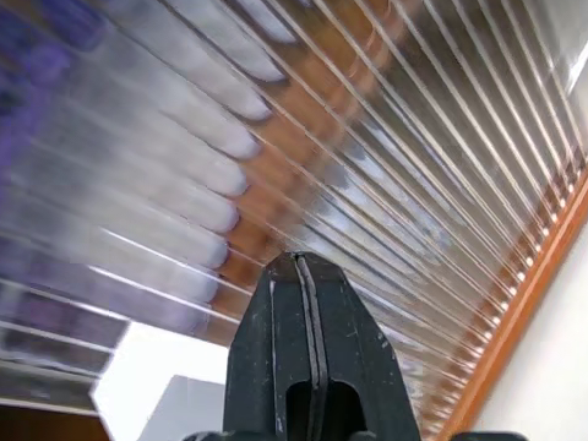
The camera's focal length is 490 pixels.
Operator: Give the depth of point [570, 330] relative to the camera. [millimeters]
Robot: 212mm
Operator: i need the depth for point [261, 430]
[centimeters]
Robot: 6.1cm
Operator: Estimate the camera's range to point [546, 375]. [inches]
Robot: 8.2in
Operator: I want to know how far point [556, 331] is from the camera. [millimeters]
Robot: 216mm
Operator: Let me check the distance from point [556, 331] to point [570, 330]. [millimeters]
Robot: 6mm
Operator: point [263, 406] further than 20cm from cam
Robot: No
